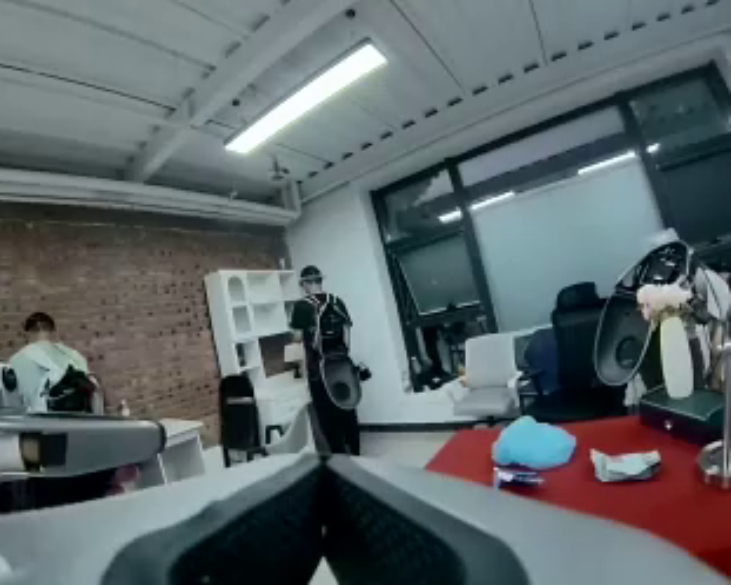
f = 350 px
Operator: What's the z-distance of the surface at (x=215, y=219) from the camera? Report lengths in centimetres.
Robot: approximately 334.7 cm
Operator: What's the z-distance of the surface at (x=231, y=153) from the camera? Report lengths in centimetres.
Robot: approximately 288.3 cm
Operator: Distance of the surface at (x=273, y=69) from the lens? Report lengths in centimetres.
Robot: approximately 198.8 cm
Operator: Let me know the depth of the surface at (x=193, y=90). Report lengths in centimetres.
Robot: approximately 193.2 cm
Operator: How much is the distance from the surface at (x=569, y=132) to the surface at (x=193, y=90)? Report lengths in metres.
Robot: approximately 3.107 m
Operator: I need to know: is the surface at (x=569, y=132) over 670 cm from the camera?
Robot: no
